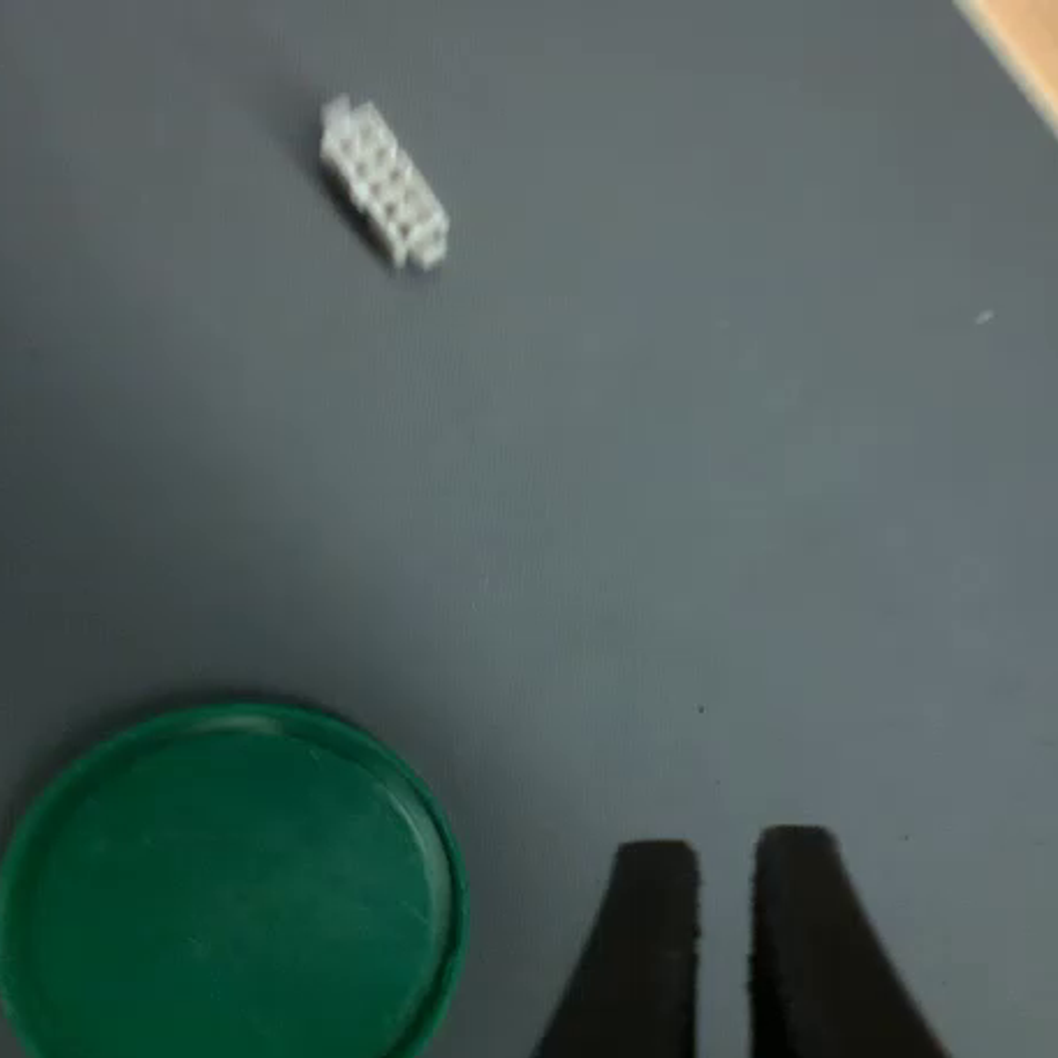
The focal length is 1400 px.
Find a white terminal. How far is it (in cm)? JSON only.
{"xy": [383, 177], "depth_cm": 26.5}
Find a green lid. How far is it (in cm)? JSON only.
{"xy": [228, 899], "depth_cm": 26.9}
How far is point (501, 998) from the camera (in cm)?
28.2
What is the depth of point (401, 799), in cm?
27.4
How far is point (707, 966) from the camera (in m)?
0.09
